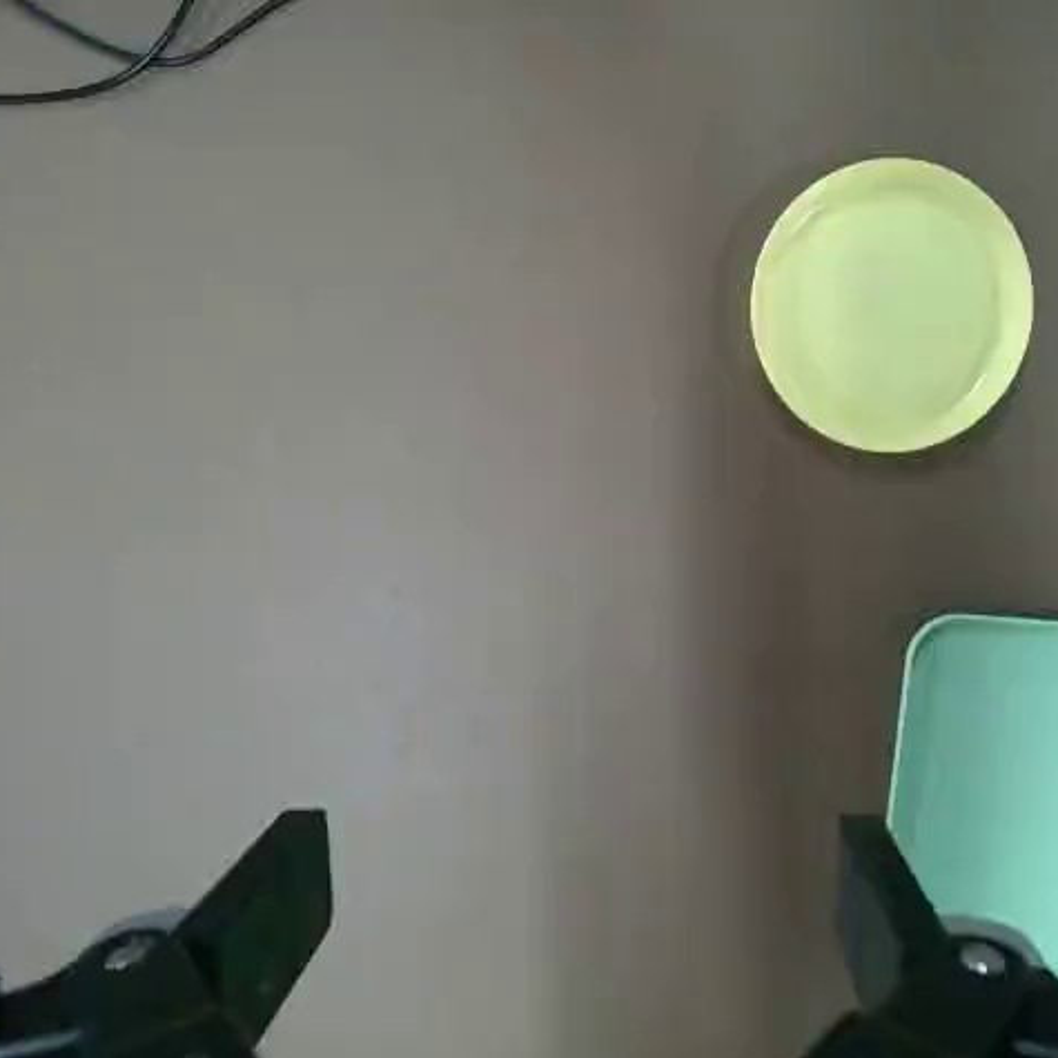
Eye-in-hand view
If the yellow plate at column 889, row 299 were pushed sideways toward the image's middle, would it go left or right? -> left
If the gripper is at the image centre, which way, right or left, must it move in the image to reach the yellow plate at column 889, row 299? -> right
